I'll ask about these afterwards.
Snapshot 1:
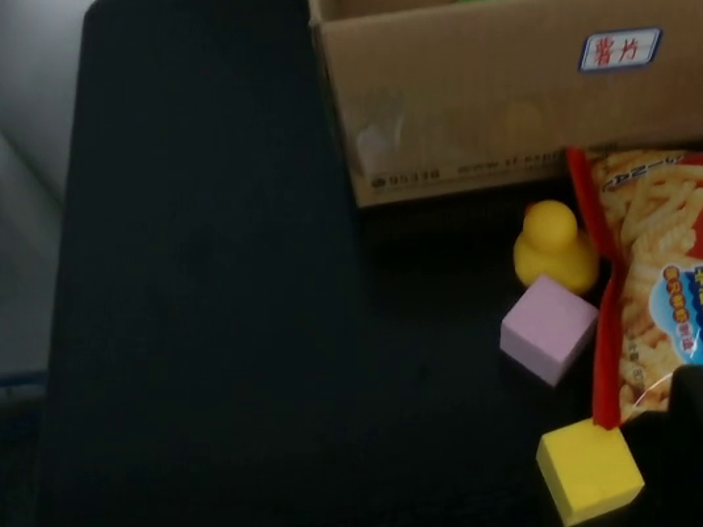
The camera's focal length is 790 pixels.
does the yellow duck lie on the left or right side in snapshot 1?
right
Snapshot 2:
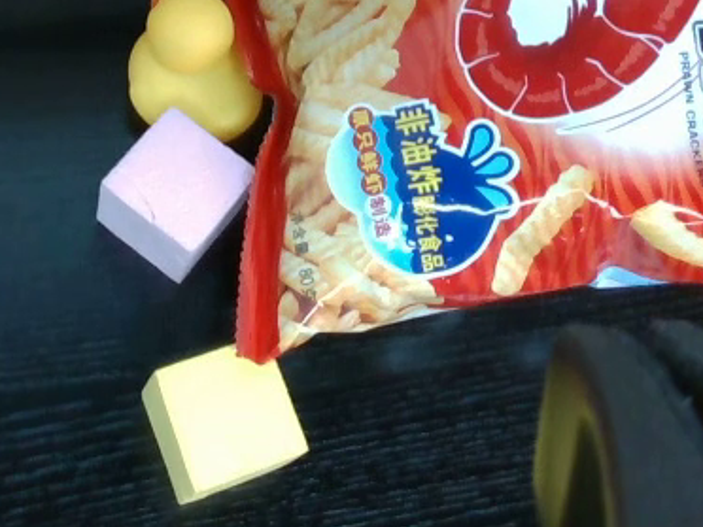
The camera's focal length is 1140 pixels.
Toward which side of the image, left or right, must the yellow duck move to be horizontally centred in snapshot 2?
right
